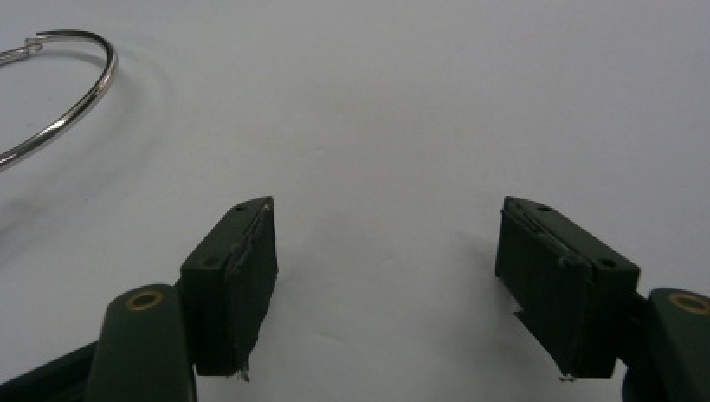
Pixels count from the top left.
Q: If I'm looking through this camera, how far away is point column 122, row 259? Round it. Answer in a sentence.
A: Looking through the camera, point column 122, row 259 is about 11 cm away.
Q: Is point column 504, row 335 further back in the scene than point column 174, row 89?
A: Nope
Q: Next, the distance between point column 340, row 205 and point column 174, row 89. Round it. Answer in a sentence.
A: The distance from point column 340, row 205 to point column 174, row 89 is 8 cm.
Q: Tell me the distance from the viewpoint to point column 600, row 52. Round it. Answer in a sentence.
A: Measured from the camera, point column 600, row 52 is 15 cm away.
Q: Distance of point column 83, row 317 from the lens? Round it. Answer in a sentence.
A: The estimated depth of point column 83, row 317 from the camera is 11 cm.
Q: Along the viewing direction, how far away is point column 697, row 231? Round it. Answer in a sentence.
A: The camera is separated from point column 697, row 231 by 11 cm.
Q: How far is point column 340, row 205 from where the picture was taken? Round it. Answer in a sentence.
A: Looking through the camera, point column 340, row 205 is about 12 cm away.
